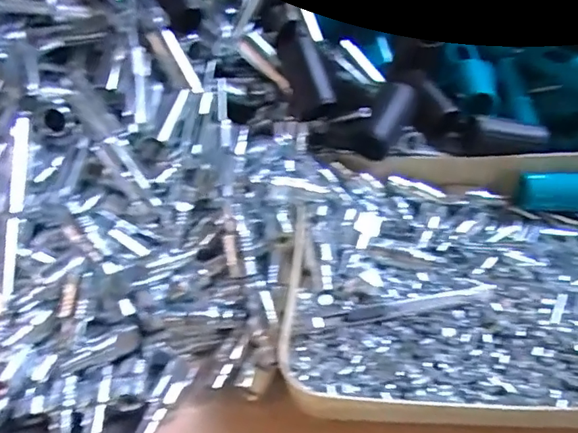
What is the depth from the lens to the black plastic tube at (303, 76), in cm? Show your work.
Edge pixels: (290, 20), (316, 119)
Physical size across the line of sight ~ 8.6 cm
Apparent size = sqrt((316 - 290)**2 + (119 - 20)**2) = 102 px
Focal length ~ 520 px
Depth = focal length * physical size / apparent size = 520 * 8.6 / 102 = 43.8 cm
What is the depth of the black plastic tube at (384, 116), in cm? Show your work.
Edge pixels: (405, 83), (370, 159)
Physical size across the line of sight ~ 6.8 cm
Apparent size = sqrt((405 - 370)**2 + (159 - 83)**2) = 84 px
Depth = focal length * physical size / apparent size = 520 * 6.8 / 84 = 42.1 cm
